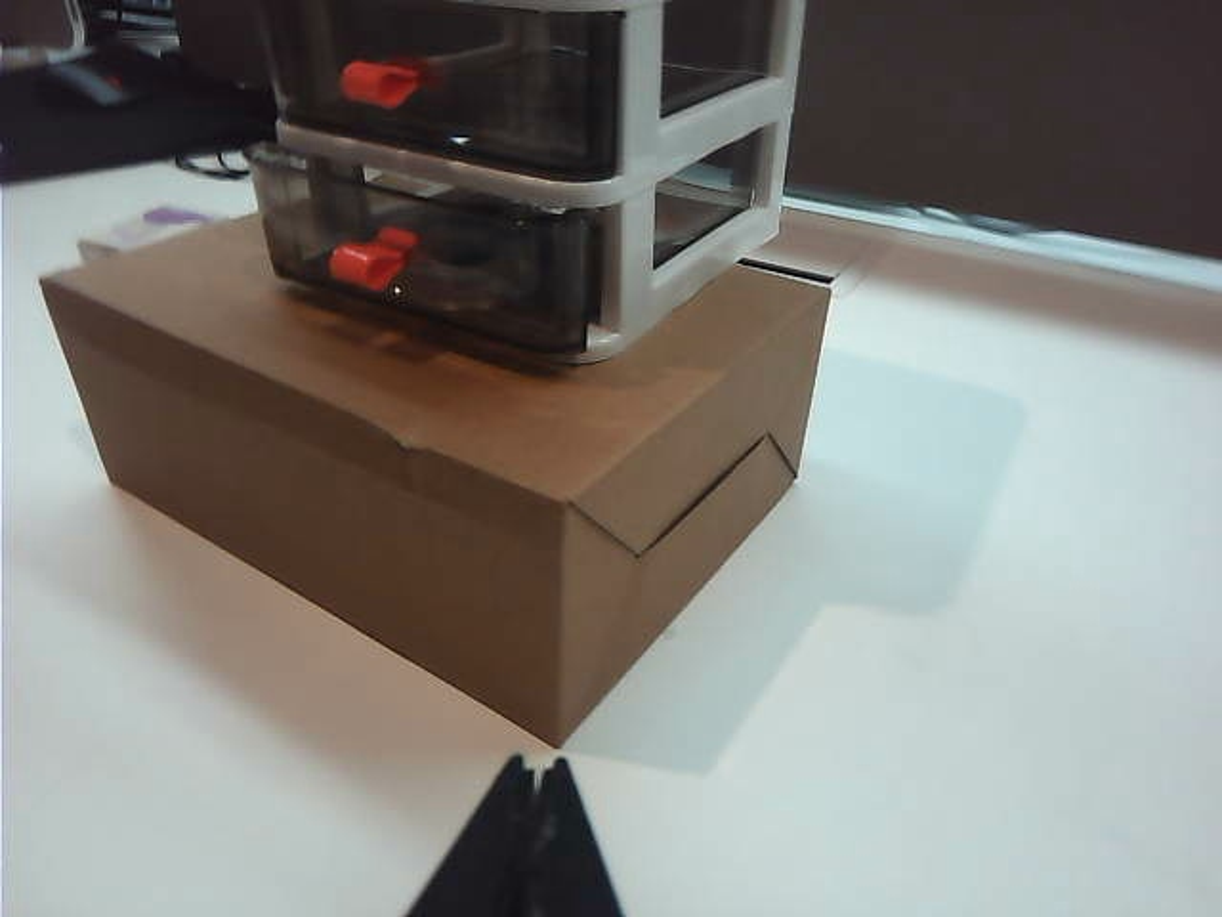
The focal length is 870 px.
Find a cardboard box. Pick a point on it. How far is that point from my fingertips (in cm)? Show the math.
Where the fingertips would meet: pixel (540, 794), depth ≈ 9.6 cm
Cardboard box: pixel (506, 520), depth ≈ 22.5 cm
Ahead = object depth - fingertip depth = 22.5 - 9.6 = 12.9 cm
Right of the fingertips ≈ -2.1 cm
Down from the fingertips ≈ -2.0 cm
Straight-line distance = sqrt(ahead^2 + right^2 + down^2) = sqrt(12.9^2 + (-2.1)^2 + (-2.0)^2) = 13.2 cm
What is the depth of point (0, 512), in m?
0.341
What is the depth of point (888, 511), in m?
0.365
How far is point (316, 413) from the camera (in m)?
0.252
